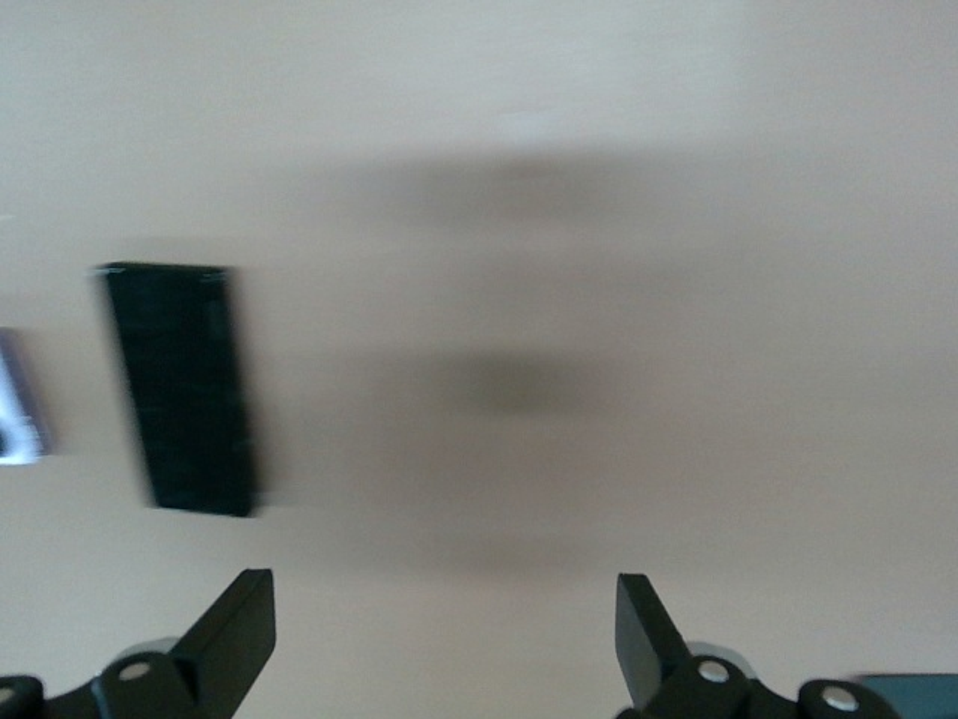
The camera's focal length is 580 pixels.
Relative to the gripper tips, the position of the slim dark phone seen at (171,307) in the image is higher.
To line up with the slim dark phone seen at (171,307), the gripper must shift left.
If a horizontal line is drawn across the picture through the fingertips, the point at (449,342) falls above it.
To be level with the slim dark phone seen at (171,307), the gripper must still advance 0.157 metres.
